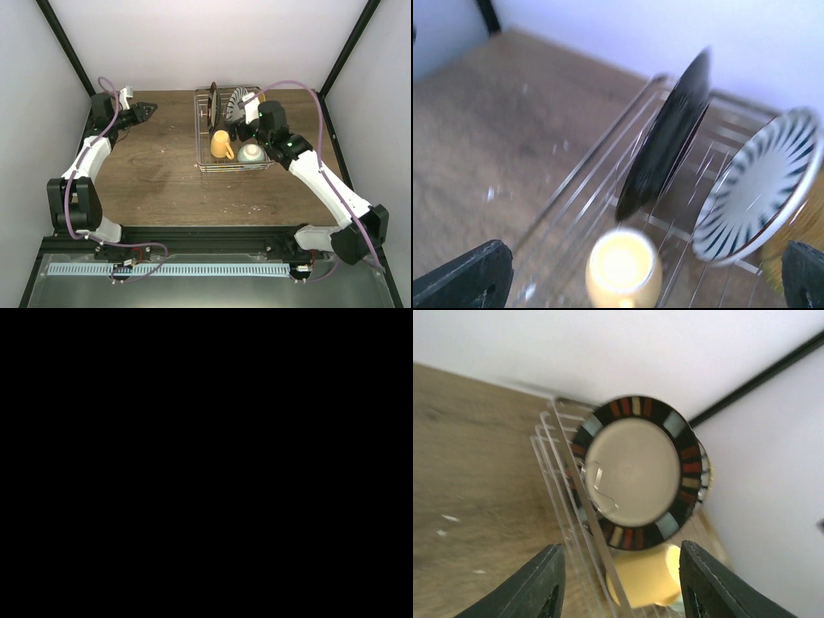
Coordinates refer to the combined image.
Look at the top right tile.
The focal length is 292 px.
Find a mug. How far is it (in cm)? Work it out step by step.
Location: (623, 273)
Edge pixels: (587, 258), (658, 296)
Size in pixels = √((658 − 587)² + (296 − 258)²) = 81 px
Actual size ≈ 7.6 cm
Depth = focal length × actual size / size in pixels = 292 × 7.6 / 81 = 27.4 cm
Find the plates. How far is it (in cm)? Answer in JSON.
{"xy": [759, 184], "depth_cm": 32.9}
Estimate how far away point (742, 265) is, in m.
0.381
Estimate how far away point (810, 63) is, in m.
0.432
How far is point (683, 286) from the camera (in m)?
0.365
